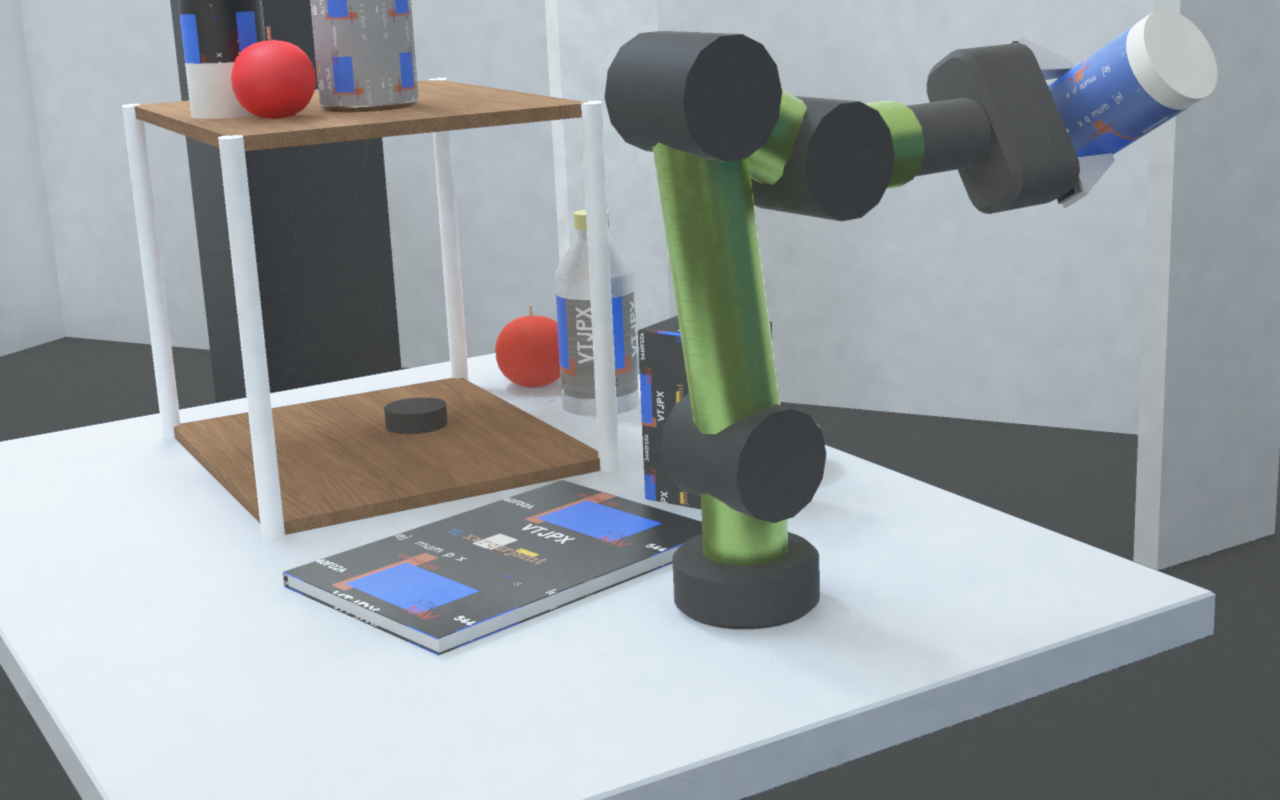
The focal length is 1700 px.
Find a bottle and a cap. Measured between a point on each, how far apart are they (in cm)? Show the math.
Bottle: pixel (580, 327), depth ≈ 145.5 cm
Cap: pixel (415, 415), depth ≈ 140.4 cm
Gap in the image plane ≈ 15.4 cm
Depth gap = 145.5 − 140.4 = 5.1 cm
Distance = √(gap in the image plane² + depth gap²) = √(15.4² + 5.1²) = 16.2 cm
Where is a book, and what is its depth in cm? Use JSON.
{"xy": [495, 564], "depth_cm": 110.6}
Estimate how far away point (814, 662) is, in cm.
96.6
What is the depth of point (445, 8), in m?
4.503
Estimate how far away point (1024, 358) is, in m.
4.031
